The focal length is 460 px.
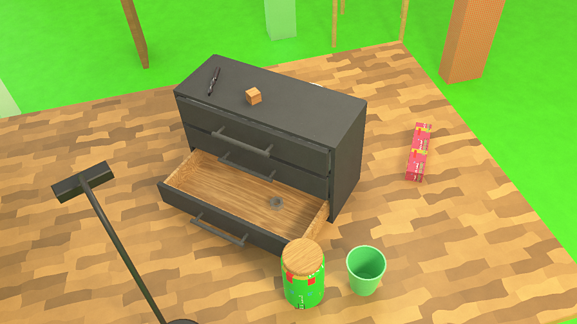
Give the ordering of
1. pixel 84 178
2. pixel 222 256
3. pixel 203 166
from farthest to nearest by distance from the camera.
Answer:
pixel 203 166 → pixel 222 256 → pixel 84 178

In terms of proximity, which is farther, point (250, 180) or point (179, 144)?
point (179, 144)

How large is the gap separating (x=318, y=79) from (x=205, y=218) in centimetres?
64.6

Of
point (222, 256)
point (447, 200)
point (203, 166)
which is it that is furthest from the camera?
point (203, 166)

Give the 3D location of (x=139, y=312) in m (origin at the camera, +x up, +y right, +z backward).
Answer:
(-0.326, -0.323, -1.005)

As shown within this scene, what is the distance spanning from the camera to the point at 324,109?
1025 millimetres

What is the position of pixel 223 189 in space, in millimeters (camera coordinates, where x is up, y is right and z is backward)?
(-73, -171, -1212)

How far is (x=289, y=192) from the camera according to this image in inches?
46.36

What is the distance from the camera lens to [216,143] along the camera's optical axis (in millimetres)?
1139

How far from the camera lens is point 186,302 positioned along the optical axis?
1015 millimetres

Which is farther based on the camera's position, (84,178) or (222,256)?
(222,256)

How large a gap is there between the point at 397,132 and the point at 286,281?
2.023 ft

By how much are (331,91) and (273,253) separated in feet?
1.304

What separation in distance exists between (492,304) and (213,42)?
2.317m

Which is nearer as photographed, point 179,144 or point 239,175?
point 239,175

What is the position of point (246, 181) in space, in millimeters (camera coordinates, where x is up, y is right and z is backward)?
(-52, -110, -1227)

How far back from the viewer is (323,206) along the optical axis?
1.088 meters

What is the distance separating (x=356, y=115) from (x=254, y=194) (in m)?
0.355

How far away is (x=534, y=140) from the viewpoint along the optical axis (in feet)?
7.067

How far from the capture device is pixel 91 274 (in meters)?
1.074

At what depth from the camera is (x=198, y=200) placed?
1100mm

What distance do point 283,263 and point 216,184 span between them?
38.8 cm

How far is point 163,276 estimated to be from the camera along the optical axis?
106.1cm
